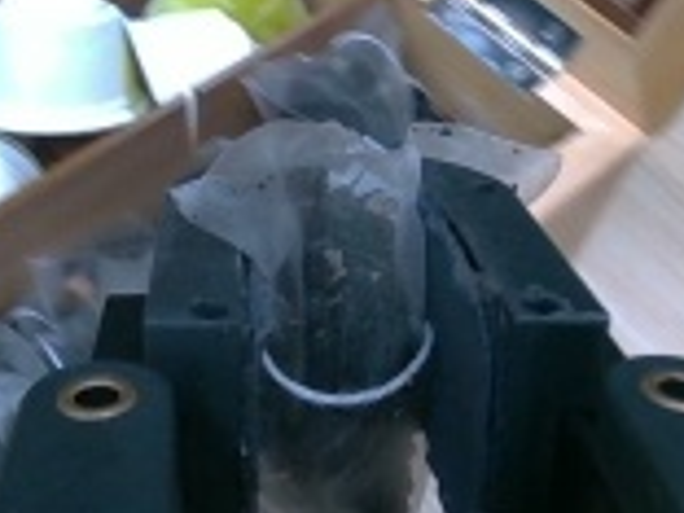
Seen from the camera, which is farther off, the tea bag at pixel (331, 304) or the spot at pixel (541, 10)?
spot at pixel (541, 10)
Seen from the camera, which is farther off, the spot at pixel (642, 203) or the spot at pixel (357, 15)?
spot at pixel (642, 203)
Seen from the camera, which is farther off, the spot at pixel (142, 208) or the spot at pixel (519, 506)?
spot at pixel (142, 208)
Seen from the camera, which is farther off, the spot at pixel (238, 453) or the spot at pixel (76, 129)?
spot at pixel (76, 129)
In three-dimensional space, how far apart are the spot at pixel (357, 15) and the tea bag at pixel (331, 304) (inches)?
6.9
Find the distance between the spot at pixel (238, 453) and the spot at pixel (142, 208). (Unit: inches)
6.9
